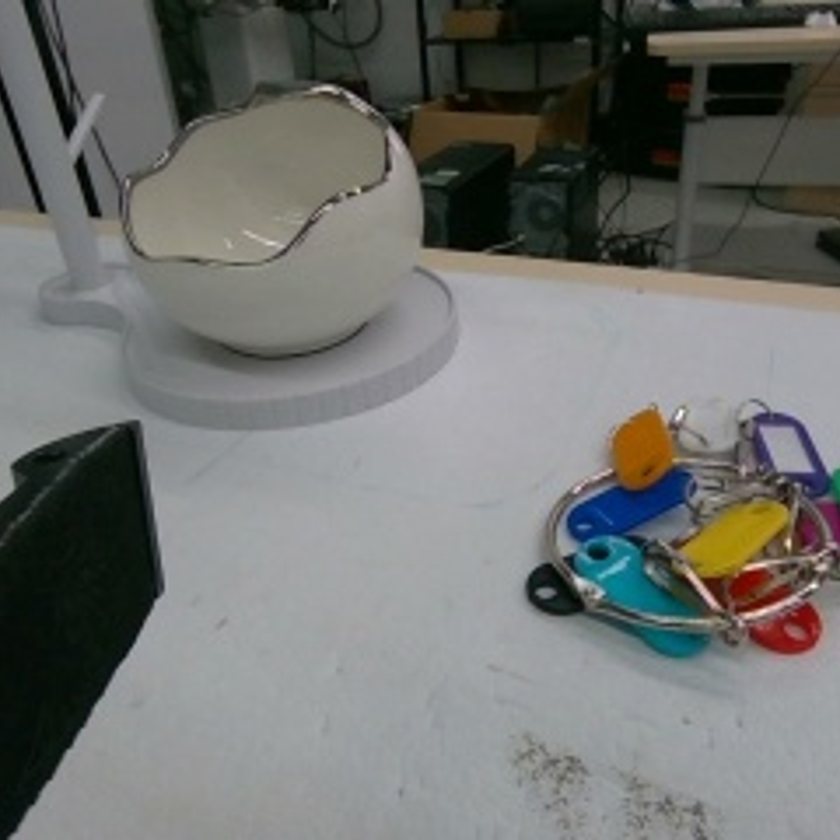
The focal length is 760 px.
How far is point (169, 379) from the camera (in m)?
0.34
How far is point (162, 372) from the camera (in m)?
0.35
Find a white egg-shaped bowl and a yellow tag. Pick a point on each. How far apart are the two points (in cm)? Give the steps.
White egg-shaped bowl: pixel (271, 215), depth ~ 39.0 cm
Yellow tag: pixel (750, 523), depth ~ 23.0 cm
Difference across the image ~ 22.5 cm
Depth difference = 39.0 - 23.0 = 16.0 cm
Total distance = sqrt(difference across the image**2 + depth difference**2) = sqrt(22.5**2 + 16.0**2) = 27.6 cm
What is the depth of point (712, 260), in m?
2.08
